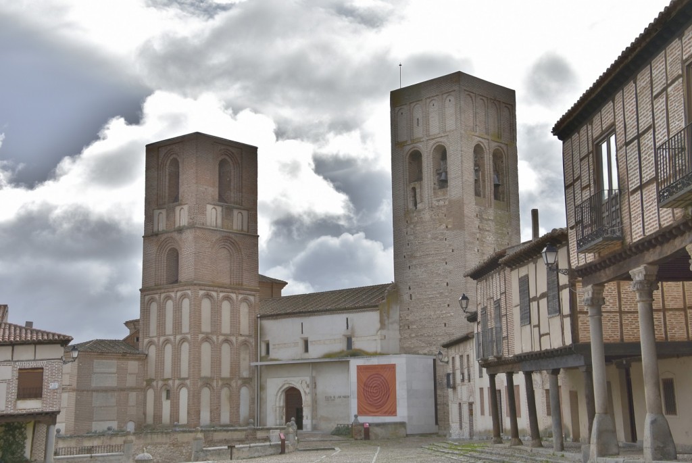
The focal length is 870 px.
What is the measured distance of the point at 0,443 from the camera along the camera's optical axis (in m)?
30.2

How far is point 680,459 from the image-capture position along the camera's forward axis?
14.4 m

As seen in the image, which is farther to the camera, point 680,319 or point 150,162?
point 150,162

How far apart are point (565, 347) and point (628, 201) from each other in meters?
5.76

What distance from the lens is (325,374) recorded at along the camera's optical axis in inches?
1921

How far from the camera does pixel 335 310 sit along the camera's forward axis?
49531mm

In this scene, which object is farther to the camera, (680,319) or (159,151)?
(159,151)

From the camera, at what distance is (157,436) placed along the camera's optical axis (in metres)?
37.1

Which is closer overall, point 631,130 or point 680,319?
point 631,130

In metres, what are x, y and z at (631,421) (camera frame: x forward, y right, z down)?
(22.83, 7.52, 5.00)

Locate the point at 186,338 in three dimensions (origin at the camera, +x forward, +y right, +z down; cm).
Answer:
(5125, -945, 631)

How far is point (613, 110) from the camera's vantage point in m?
16.0

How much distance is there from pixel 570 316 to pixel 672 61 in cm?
828

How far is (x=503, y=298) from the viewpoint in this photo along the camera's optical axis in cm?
2670

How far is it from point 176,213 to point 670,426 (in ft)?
127

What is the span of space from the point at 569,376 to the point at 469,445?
15.8ft

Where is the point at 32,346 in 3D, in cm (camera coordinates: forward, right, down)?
(3194, -1156, 423)

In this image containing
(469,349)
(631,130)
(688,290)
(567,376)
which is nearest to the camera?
(631,130)

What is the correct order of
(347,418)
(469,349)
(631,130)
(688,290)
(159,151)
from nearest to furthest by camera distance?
(631,130) → (688,290) → (469,349) → (347,418) → (159,151)

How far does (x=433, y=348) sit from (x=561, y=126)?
2961cm

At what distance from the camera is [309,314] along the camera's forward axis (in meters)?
50.7

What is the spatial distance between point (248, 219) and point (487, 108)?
1673 cm

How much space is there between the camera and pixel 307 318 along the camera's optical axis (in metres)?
50.8
